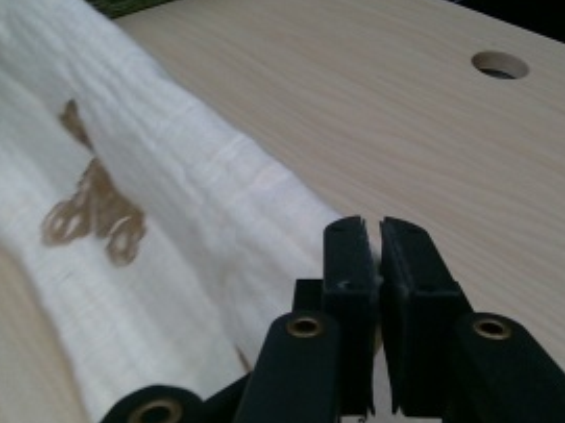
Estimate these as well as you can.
In this picture, how far from the camera is the surface at (392, 186)? Reply in plain English.
Depth: 26.5 centimeters.
Would you say the surface at (309, 57) or the surface at (86, 242) is farther from the camera? Reply in plain English.
The surface at (309, 57) sits farther back.
Which has the lower depth value, the surface at (532, 113) or the surface at (470, 359)? Reply in plain English.
The surface at (470, 359) is in front.
Taking depth into account, what's the distance between the surface at (309, 57) and the surface at (470, 359)? Reply in plain English.
~33.8 centimeters
camera distance: the surface at (330, 13) less than the surface at (48, 238)?
No
What's the distance between the surface at (330, 13) and the surface at (48, 238)? Reply in plain English.
Just about 31.1 centimeters.
